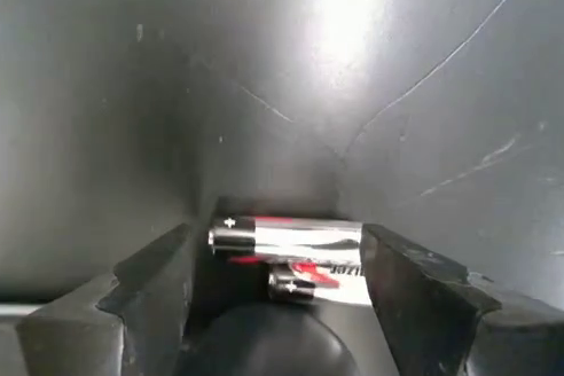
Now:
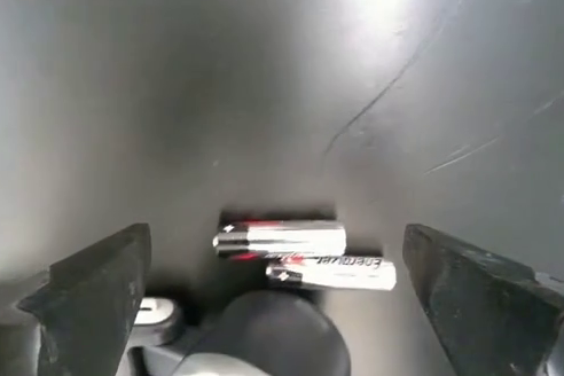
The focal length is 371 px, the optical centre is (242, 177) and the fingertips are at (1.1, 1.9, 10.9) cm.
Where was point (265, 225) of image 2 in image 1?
[273, 222]
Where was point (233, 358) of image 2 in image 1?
out of view
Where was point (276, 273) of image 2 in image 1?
[282, 282]
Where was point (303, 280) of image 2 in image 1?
[314, 293]
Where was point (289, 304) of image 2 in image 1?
[296, 322]
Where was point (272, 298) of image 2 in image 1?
[273, 314]
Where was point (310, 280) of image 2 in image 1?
[321, 293]
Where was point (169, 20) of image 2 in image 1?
out of view
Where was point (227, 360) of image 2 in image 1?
out of view
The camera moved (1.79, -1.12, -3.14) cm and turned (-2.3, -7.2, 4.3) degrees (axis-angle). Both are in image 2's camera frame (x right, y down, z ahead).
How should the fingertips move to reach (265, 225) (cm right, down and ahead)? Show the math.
Same point in image 1: (273, 222)
Lens distortion: small
Without the rotation = (273, 222) rotated by (2.3, 7.2, -4.3) degrees = (323, 203)
Shift in x = 323 - 265 = 58 px
Pixels from centre = 323 - 242 = 81 px
Depth = (focal length * move right - pixels from centre * move ahead) / shift = (371 * 1.79 - 81 * (-3.14)) / 58 = (664.09 - (-254.34)) / 58 = 918.43 / 58 = 15.8 cm
Right of the camera = (x - centre x) * depth / focal length = (265 - 242) * 15.8 / 371 = 1.0 cm
Down from the camera = (y - centre y) * depth / focal length = (225 - 177) * 15.8 / 371 = 2.0 cm
From the fingertips = (right, down, depth) - fingertips = (1.0, 2.0, 15.8) - (1.1, 1.9, 10.9) = (-0.1, 0.1, 4.9) cm
If I closed now, would that point be between the fingertips? no
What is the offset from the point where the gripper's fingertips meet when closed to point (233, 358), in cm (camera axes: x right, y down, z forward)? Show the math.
Same point in image 1: out of view, so can't triangulate
Depth: about 12.7 cm
Right of the camera = (x - centre x) * depth / focal length = (233 - 242) * 12.7 / 371 = -0.3 cm
Down from the camera = (y - centre y) * depth / focal length = (358 - 177) * 12.7 / 371 = 6.2 cm
From the fingertips = (right, down, depth) - fingertips = (-0.3, 6.2, 12.7) - (1.1, 1.9, 10.9) = (-1.4, 4.3, 1.8) cm
If I closed now, would that point be between the fingertips? no
